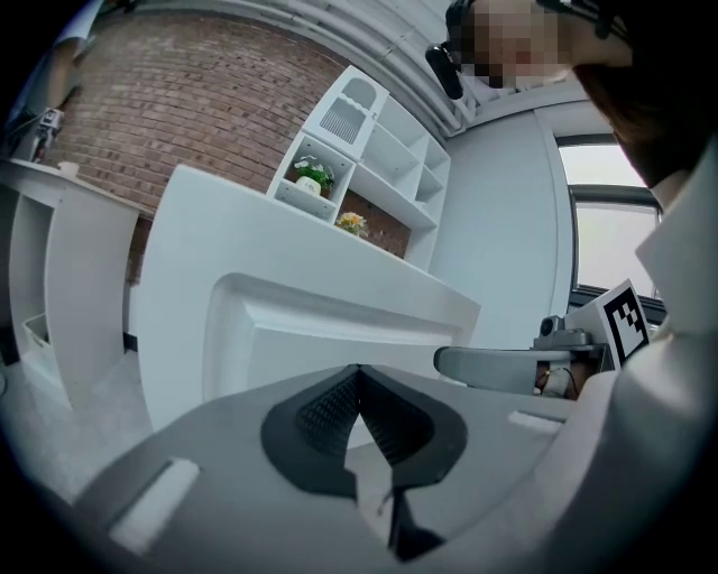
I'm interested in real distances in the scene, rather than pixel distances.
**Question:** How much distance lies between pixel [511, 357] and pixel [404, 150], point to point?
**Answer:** approx. 1190 millimeters

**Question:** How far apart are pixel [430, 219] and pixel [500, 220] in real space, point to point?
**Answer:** approx. 651 millimeters

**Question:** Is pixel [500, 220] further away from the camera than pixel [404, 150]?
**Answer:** yes

